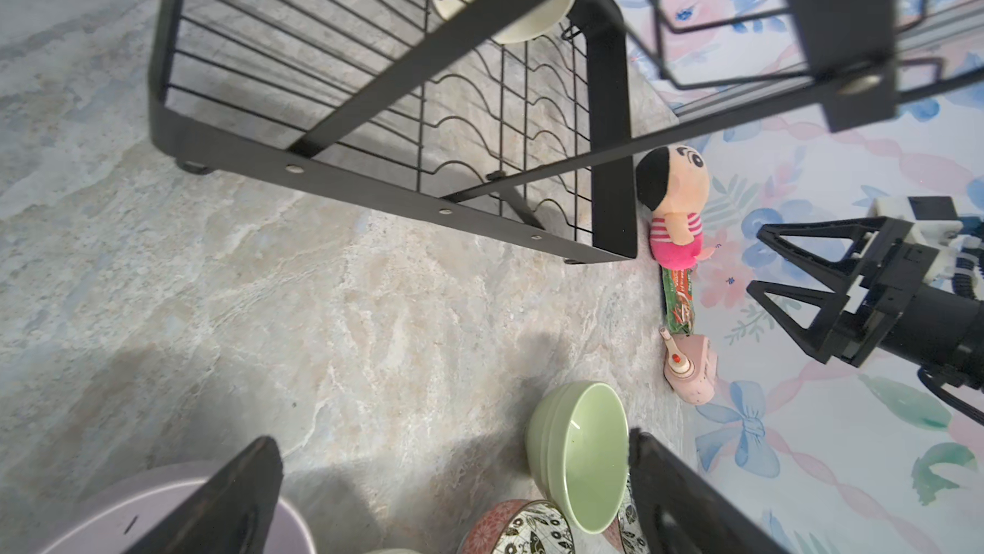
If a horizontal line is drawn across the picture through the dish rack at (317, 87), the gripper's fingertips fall below it.
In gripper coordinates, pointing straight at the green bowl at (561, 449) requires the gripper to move down.
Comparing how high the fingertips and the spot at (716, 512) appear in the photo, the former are higher.
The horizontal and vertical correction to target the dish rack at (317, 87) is 4 inches left and 3 inches up.
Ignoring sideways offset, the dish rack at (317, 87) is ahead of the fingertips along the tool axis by 8 inches.
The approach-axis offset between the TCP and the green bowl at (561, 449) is 5 inches.
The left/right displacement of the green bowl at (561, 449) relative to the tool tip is 3 inches right.
